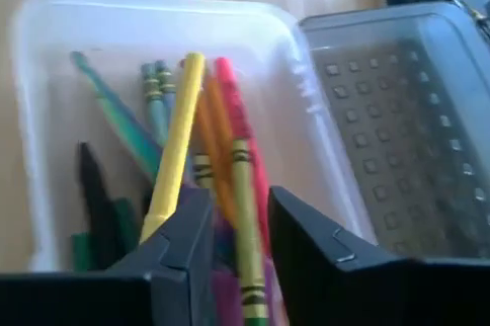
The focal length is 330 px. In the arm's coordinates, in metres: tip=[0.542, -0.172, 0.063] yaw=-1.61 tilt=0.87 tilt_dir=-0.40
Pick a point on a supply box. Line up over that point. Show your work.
Supply box: at (161, 7)
Where the gripper would land: (185, 229)
Error right in the image ≈ -0.026 m
Error up in the image ≈ 0.102 m
Image right, in the arm's axes = (cos(yaw), sin(yaw)) = (cos(-1.61), sin(-1.61)) = (-0.039, -0.999)
Image up, in the arm's axes = (-sin(yaw), cos(yaw)) = (0.999, -0.039)
Move = error right × image right + error up × image up = -0.026 × (-0.039, -0.999) + 0.102 × (0.999, -0.039) = (0.103, 0.022) m
Goal = tip + move = (0.542, -0.172) + (0.103, 0.022) = (0.645, -0.150) m
Length of the move = √(0.103² + 0.022²) = 0.105 m
Lined up before the move (within 0.02 m)? 0.105 ≥ 0.02, so no
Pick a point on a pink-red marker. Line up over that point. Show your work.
Pink-red marker: at (233, 101)
Where the gripper would land: (185, 229)
Error right in the image ≈ 0.018 m
Error up in the image ≈ 0.065 m
Image right, in the arm's axes = (cos(yaw), sin(yaw)) = (cos(-1.61), sin(-1.61)) = (-0.039, -0.999)
Image up, in the arm's axes = (-sin(yaw), cos(yaw)) = (0.999, -0.039)
Move = error right × image right + error up × image up = 0.018 × (-0.039, -0.999) + 0.065 × (0.999, -0.039) = (0.064, -0.021) m
Goal = tip + move = (0.542, -0.172) + (0.064, -0.021) = (0.606, -0.193) m
Length of the move = √(0.064² + (-0.021)²) = 0.067 m
Lined up before the move (within 0.02 m)? 0.067 ≥ 0.02, so no
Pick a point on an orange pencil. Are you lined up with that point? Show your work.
Orange pencil: at (222, 148)
Where the gripper would land: (185, 229)
Error right in the image ≈ 0.014 m
Error up in the image ≈ 0.038 m
Image right, in the arm's axes = (cos(yaw), sin(yaw)) = (cos(-1.61), sin(-1.61)) = (-0.039, -0.999)
Image up, in the arm's axes = (-sin(yaw), cos(yaw)) = (0.999, -0.039)
Move = error right × image right + error up × image up = 0.014 × (-0.039, -0.999) + 0.038 × (0.999, -0.039) = (0.037, -0.015) m
Goal = tip + move = (0.542, -0.172) + (0.037, -0.015) = (0.579, -0.187) m
Length of the move = √(0.037² + (-0.015)²) = 0.040 m
Lined up (within 0.02 m)? 0.040 ≥ 0.02, so no
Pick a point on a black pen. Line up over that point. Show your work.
Black pen: at (91, 189)
Where the gripper would land: (185, 229)
Error right in the image ≈ -0.044 m
Error up in the image ≈ 0.012 m
Image right, in the arm's axes = (cos(yaw), sin(yaw)) = (cos(-1.61), sin(-1.61)) = (-0.039, -0.999)
Image up, in the arm's axes = (-sin(yaw), cos(yaw)) = (0.999, -0.039)
Move = error right × image right + error up × image up = -0.044 × (-0.039, -0.999) + 0.012 × (0.999, -0.039) = (0.014, 0.043) m
Goal = tip + move = (0.542, -0.172) + (0.014, 0.043) = (0.556, -0.129) m
Length of the move = √(0.014² + 0.043²) = 0.045 m
Lined up before the move (within 0.02 m)? 0.045 ≥ 0.02, so no
